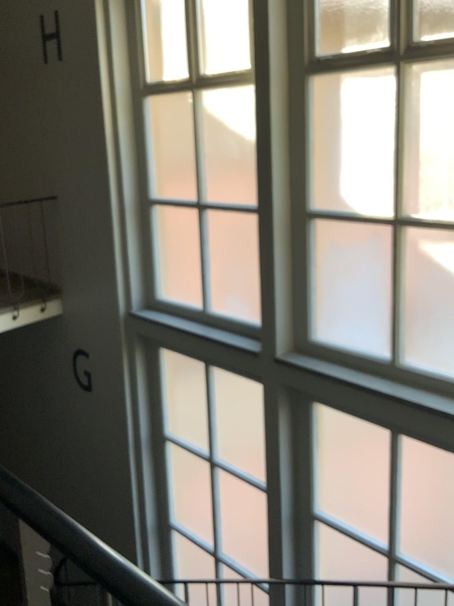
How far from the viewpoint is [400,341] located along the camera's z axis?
3.71 m

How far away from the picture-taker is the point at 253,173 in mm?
4170

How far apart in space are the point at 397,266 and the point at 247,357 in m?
1.31

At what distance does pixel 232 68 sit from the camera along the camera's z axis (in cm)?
428

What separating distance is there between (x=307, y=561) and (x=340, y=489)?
55 cm

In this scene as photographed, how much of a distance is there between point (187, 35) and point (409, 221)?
213 cm

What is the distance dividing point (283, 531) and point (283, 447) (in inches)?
23.7

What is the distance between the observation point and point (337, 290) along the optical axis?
4.17 meters

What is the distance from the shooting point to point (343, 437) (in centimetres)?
452

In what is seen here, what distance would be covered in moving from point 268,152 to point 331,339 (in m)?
1.26

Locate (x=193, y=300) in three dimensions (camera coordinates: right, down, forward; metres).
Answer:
(-0.26, -0.02, 4.85)

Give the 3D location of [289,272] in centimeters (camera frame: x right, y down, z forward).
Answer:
(39, -19, 408)

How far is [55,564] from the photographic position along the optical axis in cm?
105

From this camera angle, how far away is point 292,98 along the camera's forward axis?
149 inches

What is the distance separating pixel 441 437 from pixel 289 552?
5.45 feet

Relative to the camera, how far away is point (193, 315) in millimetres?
4864

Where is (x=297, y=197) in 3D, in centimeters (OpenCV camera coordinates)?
(44, -65, 396)

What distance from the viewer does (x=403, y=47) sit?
327 cm
